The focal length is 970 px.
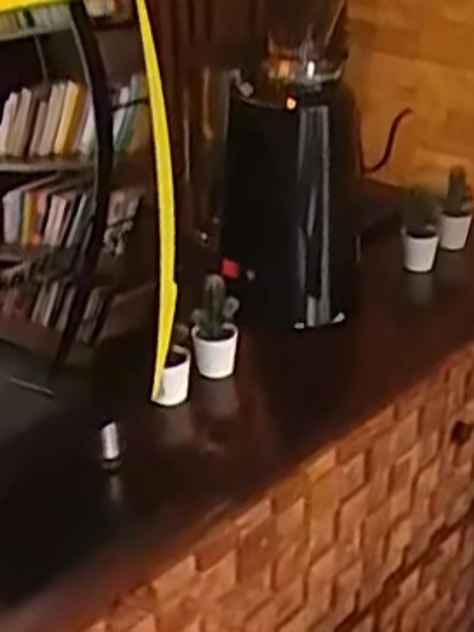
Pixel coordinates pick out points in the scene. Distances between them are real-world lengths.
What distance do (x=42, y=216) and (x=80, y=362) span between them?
289 mm

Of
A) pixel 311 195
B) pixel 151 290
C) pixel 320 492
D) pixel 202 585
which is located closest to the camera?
pixel 202 585

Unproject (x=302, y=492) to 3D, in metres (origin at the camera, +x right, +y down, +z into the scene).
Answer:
(0.077, 0.205, 1.117)

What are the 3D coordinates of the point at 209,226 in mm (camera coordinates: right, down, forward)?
(-41, -132, 1480)

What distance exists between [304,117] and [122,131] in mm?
603

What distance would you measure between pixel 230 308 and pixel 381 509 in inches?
13.95

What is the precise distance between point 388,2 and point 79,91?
586 mm

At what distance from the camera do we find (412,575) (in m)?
1.447

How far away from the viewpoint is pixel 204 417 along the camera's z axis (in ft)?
4.140

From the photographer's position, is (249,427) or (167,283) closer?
(167,283)

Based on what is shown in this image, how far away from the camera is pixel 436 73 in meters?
1.720

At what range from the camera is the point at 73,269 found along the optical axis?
1.877m

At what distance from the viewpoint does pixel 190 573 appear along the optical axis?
99.7 centimetres

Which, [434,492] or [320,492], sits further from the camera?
[434,492]

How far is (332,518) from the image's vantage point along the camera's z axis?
1202 mm

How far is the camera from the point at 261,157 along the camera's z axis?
1385 millimetres

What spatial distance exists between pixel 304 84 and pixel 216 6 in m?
0.306

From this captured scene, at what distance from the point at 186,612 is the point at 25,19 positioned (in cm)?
125.0

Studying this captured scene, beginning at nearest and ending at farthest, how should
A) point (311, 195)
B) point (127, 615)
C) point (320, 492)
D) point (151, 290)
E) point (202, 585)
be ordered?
point (127, 615), point (202, 585), point (320, 492), point (311, 195), point (151, 290)

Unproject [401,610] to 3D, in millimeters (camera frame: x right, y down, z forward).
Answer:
(254, 453, 1459)

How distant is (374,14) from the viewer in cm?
185.4

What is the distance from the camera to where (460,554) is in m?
1.560
